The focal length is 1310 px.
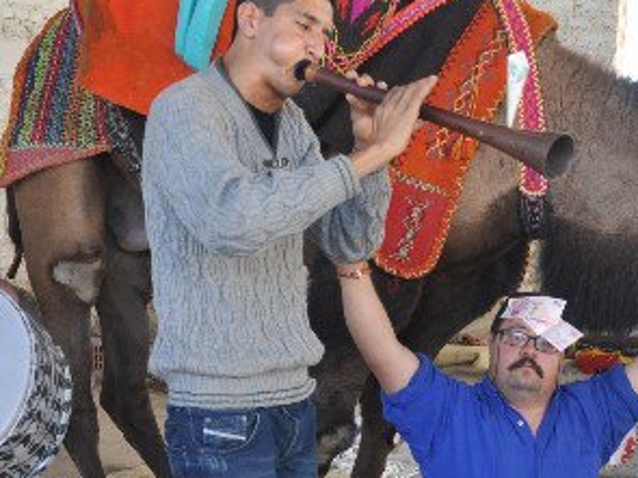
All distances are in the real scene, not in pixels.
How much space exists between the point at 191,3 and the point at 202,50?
0.15 m

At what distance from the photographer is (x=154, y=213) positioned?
2.49m

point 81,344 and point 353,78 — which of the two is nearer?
point 353,78

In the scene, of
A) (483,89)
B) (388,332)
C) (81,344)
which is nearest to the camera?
(388,332)

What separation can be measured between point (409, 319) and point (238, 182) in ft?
6.05

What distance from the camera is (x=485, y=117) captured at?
373cm

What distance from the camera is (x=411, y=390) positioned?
3036 mm

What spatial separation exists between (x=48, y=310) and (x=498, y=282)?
5.23 ft

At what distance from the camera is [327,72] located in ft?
7.96

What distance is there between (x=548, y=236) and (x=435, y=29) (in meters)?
0.69

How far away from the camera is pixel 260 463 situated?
2.46 m

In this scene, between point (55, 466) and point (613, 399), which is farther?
point (55, 466)

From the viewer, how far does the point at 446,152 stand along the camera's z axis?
3.67 meters

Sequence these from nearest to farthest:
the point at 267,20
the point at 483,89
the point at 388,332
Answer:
1. the point at 267,20
2. the point at 388,332
3. the point at 483,89

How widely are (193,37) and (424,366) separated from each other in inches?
49.4

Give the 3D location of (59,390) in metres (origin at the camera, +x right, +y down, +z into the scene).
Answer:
(-0.64, 0.37, 3.18)

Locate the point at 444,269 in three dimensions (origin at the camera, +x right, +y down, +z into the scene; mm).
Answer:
(376, 92, 3953)

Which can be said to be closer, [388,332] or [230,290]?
[230,290]

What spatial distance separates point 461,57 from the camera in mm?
3758

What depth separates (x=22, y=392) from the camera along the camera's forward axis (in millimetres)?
2911

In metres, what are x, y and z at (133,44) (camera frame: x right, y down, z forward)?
(-0.56, -0.59, 3.98)

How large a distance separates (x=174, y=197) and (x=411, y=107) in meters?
0.46

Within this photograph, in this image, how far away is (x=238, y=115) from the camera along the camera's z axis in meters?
2.45
